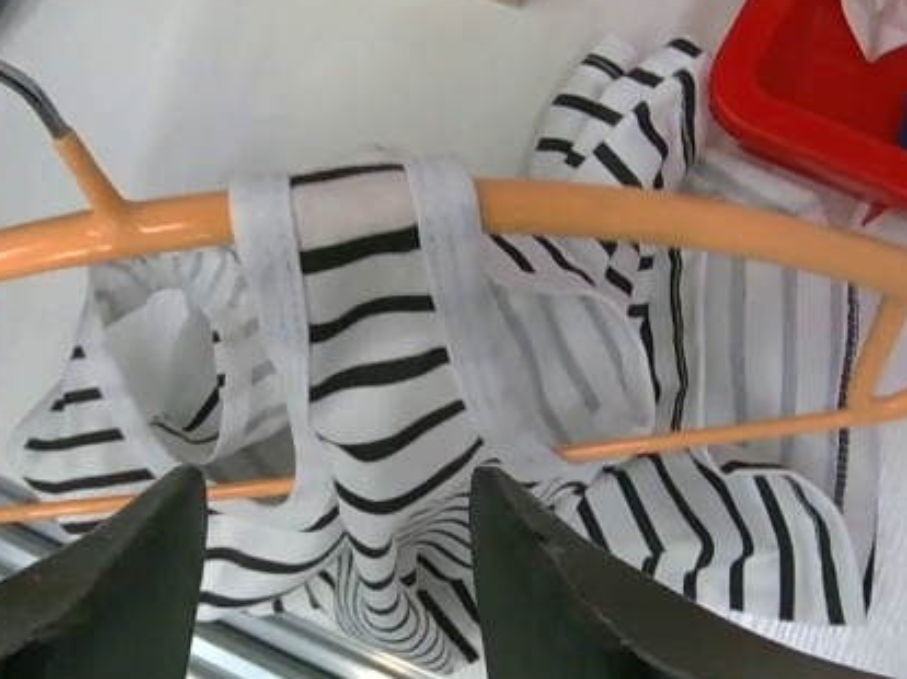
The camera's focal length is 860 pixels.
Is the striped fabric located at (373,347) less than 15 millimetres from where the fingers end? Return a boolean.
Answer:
false
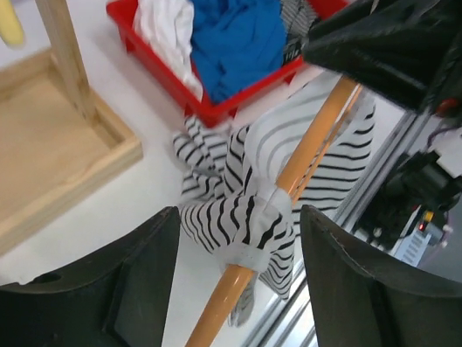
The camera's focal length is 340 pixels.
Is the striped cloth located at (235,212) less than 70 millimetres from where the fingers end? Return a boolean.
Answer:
true
